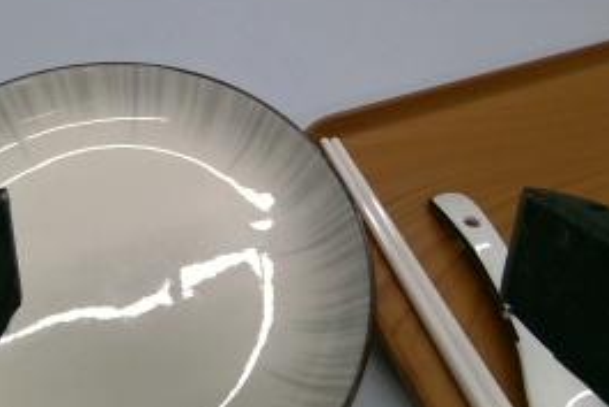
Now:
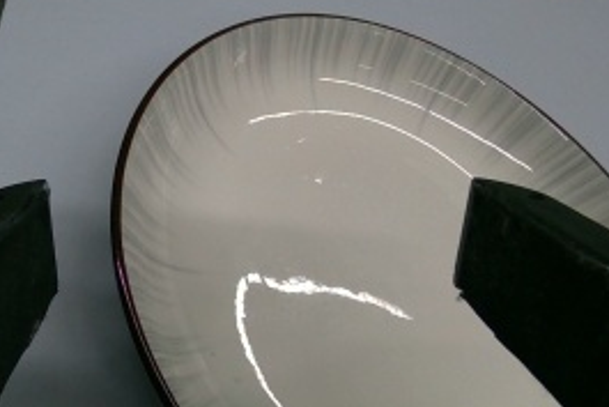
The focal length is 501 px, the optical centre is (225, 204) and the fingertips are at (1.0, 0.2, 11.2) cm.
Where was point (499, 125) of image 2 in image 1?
[195, 105]
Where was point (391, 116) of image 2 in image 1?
[104, 138]
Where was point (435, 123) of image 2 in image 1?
[145, 126]
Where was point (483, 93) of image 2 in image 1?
[170, 83]
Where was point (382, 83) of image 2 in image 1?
[85, 113]
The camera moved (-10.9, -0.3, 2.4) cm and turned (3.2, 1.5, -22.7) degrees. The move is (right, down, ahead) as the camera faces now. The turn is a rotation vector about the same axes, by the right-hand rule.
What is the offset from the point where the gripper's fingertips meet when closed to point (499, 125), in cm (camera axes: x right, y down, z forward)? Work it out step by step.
Match in image 1: (195, 105)
Lens distortion: small
Corrected for the turn = (195, 105) rotated by (-3.2, -1.5, 22.7) degrees = (217, 127)
Shift in x = 217 - 499 = -282 px
Pixels from centre = 217 - 225 = -8 px
Depth = (focal length · move right - pixels from centre · move ahead) / shift = (501 · (-10.9) - (-8) · 2.4) / (-282) = (-5460.9 - (-19.2)) / (-282) = -5441.7 / (-282) = 19.3 cm
Right of the camera ≈ 10.7 cm
Down from the camera ≈ -3.1 cm
From the fingertips = (right, down, depth) - fingertips = (10.7, -3.1, 19.3) - (1.0, 0.2, 11.2) = (9.7, -3.3, 8.1) cm
Would closing now pinch that exact spot? no
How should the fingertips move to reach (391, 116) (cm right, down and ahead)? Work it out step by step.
Match in image 1: (104, 138)
Lens distortion: small
Corrected for the turn = (104, 138) rotated by (-3.2, -1.5, 22.7) degrees = (121, 121)
Shift in x = 121 - 391 = -270 px
Pixels from centre = 121 - 225 = -104 px
Depth = (focal length · move right - pixels from centre · move ahead) / shift = (501 · (-10.9) - (-104) · 2.4) / (-270) = (-5460.9 - (-249.6)) / (-270) = -5211.3 / (-270) = 19.3 cm
Right of the camera = (x - centre x) · depth / focal length = (391 - 225) · 19.3 / 501 = 6.4 cm
Down from the camera = (y - centre y) · depth / focal length = (116 - 204) · 19.3 / 501 = -3.4 cm
From the fingertips = (right, down, depth) - fingertips = (6.4, -3.4, 19.3) - (1.0, 0.2, 11.2) = (5.4, -3.6, 8.1) cm
Would closing now pinch that exact spot? no
